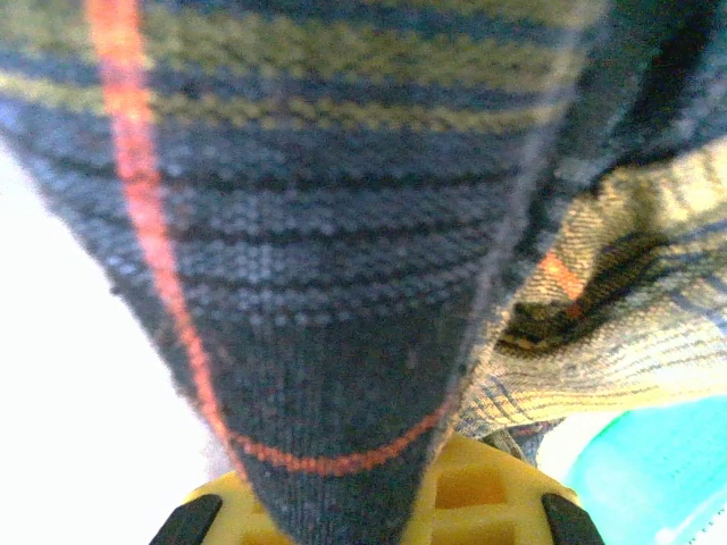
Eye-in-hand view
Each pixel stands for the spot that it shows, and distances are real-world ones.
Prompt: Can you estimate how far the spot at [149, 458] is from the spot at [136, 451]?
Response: 0.007 meters

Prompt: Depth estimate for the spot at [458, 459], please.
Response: 0.070 meters

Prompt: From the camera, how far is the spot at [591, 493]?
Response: 0.433 meters

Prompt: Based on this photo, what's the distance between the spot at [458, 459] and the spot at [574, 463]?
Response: 0.461 meters

